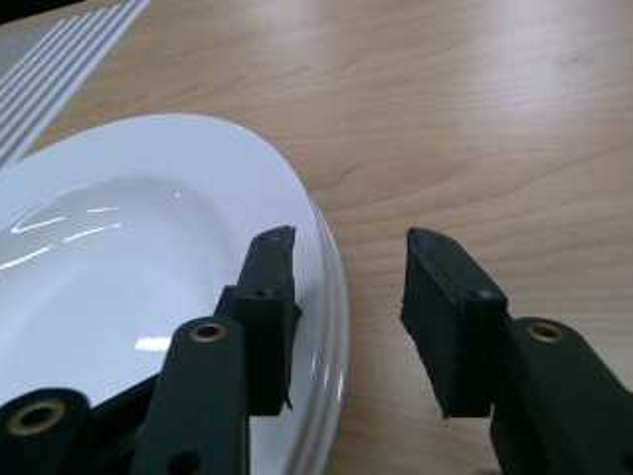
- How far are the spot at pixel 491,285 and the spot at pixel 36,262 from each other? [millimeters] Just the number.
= 197
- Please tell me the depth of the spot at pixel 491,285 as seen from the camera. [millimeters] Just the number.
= 76
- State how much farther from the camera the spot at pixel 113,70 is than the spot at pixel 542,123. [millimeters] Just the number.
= 188
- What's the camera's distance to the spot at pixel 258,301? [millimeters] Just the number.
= 71
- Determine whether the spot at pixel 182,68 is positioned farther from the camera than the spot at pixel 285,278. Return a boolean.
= true
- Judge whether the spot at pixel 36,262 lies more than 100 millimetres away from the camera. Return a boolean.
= true
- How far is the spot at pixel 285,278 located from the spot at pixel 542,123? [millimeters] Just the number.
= 167
